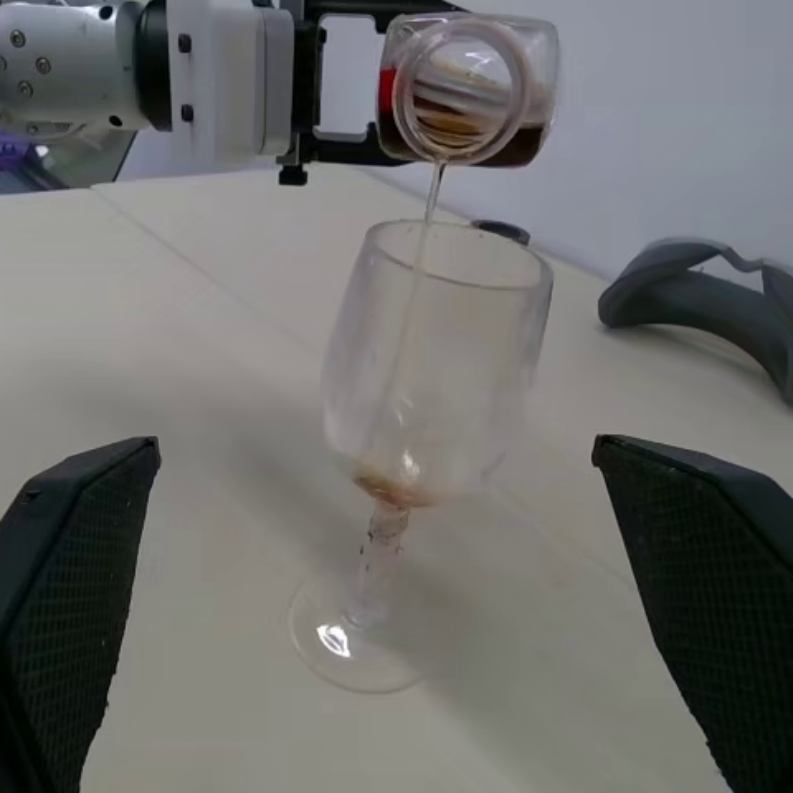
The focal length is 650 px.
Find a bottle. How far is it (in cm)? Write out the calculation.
Pixel: (470, 81)
Edge pixels: (378, 81), (556, 96)
Apparent size = sqrt((556 - 378)**2 + (96 - 81)**2) = 179 px
True size ~ 5.2 cm
Depth = focal length * true size / apparent size = 650 * 5.2 / 179 = 18.9 cm
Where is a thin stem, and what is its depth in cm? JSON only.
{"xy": [380, 552], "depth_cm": 26.8}
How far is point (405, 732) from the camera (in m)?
0.250
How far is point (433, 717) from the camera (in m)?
0.256
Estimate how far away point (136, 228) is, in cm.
64.5
